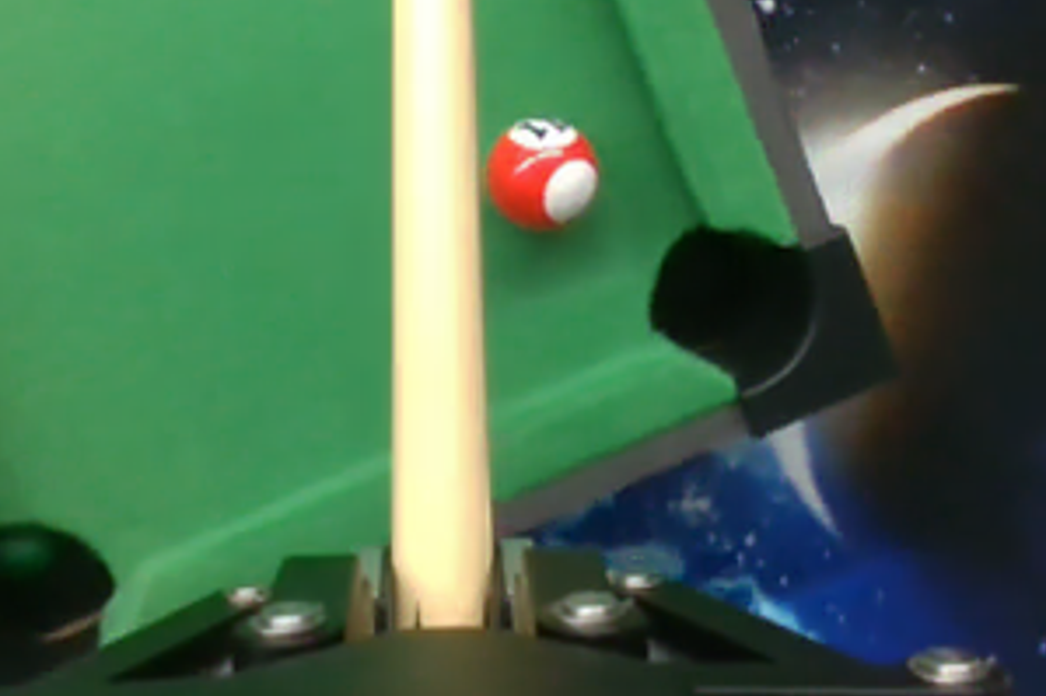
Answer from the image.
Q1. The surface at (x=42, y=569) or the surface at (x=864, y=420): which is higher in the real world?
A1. surface at (x=42, y=569)

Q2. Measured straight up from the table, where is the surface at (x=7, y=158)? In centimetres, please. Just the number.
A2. 5.3

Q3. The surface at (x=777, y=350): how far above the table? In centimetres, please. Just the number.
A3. 6.4

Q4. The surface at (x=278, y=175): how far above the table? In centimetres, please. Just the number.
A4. 5.3

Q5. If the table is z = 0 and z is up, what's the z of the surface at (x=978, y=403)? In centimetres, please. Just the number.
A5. 0.0

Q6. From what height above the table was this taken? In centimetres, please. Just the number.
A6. 41.5

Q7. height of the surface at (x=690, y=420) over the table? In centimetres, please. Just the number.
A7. 6.9

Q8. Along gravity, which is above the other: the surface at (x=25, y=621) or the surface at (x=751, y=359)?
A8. surface at (x=751, y=359)

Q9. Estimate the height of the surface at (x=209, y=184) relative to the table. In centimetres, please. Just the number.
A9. 5.3

